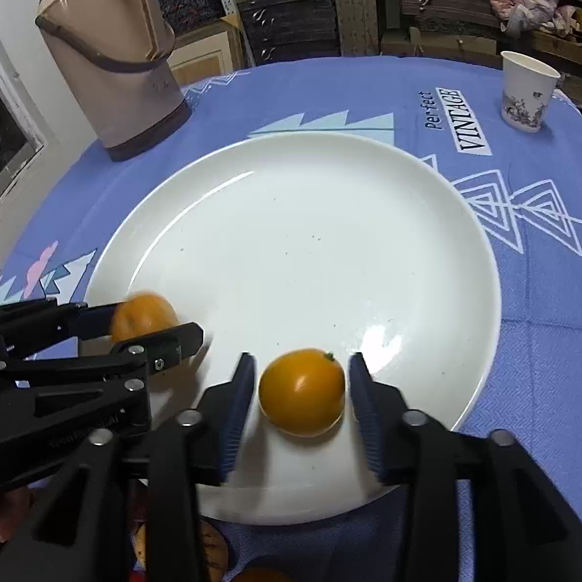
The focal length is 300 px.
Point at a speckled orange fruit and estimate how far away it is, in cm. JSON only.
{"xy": [304, 385], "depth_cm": 10.1}
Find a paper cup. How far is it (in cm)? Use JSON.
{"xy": [520, 101], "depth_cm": 21.1}
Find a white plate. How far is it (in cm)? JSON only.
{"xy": [333, 242], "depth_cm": 19.2}
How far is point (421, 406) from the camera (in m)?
0.121
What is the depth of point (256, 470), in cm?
12.5
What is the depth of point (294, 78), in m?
0.383
